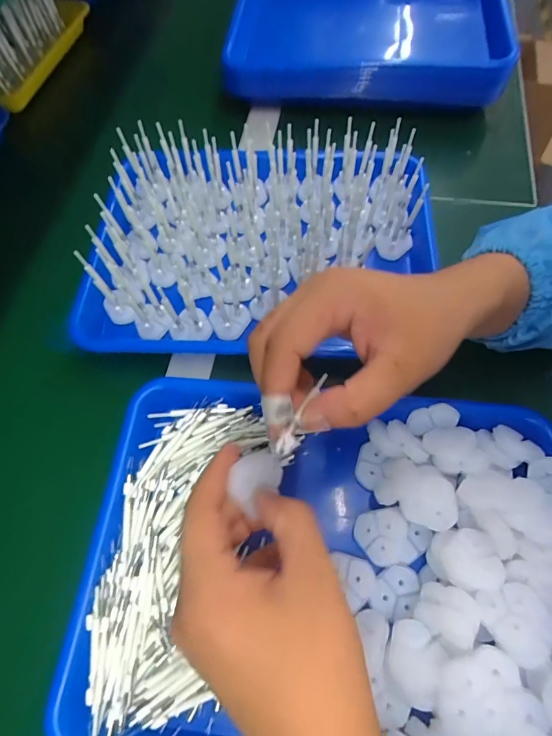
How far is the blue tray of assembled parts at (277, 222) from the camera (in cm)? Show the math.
Endpoints: (75, 252), (435, 242)
Physical size ≈ 35.0 cm
Apparent size = √((435 − 75)² + (252 − 242)²) = 360 px
Focal length ≈ 410 px
Depth = focal length × physical size / apparent size = 410 × 35.0 / 360 = 39.9 cm
